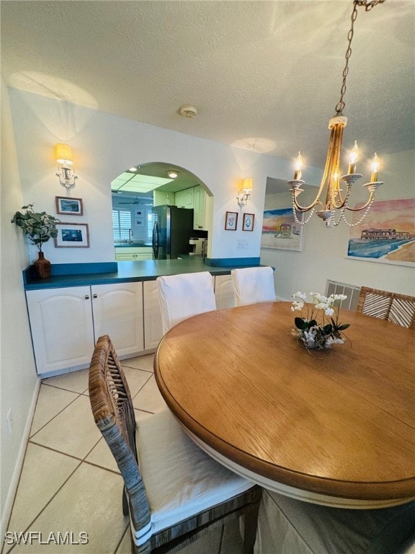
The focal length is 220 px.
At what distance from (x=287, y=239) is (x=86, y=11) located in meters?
3.98

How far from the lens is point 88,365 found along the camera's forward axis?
7.32 ft

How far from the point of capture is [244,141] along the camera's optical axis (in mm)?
2592

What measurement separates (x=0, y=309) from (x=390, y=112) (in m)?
3.21

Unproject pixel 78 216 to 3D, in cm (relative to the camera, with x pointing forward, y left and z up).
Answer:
(211, 126, 59)

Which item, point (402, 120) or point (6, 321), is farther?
point (402, 120)

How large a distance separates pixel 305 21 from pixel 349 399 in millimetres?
1782

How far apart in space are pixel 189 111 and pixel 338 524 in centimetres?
265

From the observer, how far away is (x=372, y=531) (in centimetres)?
68

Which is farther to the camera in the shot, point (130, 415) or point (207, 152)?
point (207, 152)

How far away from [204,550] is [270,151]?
3.55 m

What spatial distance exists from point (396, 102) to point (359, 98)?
1.04 feet

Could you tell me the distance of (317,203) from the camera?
4.55 feet

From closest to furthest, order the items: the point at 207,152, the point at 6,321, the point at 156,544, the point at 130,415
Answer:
the point at 156,544, the point at 130,415, the point at 6,321, the point at 207,152

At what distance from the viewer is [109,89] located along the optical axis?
5.58 feet

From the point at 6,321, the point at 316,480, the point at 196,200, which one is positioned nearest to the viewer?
the point at 316,480

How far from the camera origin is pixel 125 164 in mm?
2219

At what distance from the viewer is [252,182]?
113 inches

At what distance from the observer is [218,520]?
785 mm

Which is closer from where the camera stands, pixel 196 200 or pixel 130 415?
pixel 130 415

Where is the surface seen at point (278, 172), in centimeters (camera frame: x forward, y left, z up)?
(314, -103, 152)

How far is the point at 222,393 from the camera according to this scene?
815 mm

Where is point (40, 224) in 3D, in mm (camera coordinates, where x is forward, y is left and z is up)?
(1780, 1374, 430)
